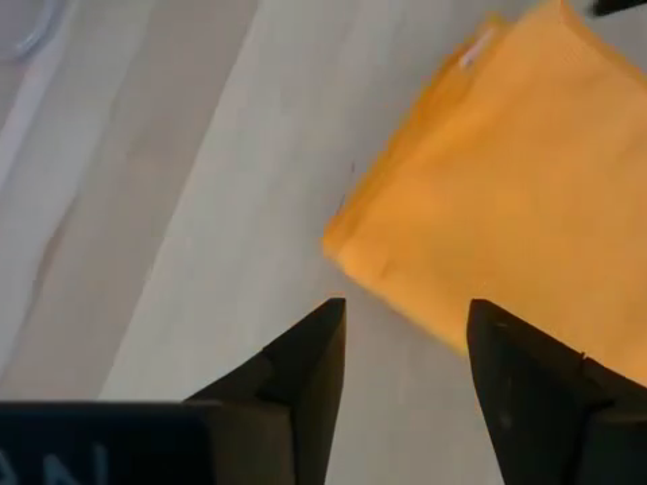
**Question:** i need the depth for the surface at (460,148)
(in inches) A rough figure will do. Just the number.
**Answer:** 8

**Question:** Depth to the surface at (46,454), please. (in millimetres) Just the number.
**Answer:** 39

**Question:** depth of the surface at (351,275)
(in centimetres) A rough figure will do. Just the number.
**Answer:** 20

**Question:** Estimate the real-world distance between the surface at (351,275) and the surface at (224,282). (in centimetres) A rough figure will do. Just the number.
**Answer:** 6

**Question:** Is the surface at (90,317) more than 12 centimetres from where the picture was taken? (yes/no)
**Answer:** yes

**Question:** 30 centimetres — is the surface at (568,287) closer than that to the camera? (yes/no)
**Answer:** yes

